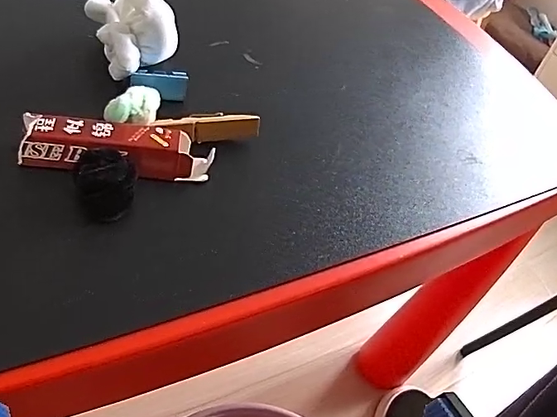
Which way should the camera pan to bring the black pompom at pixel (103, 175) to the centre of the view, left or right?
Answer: left
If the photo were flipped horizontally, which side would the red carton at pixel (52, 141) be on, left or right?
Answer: right
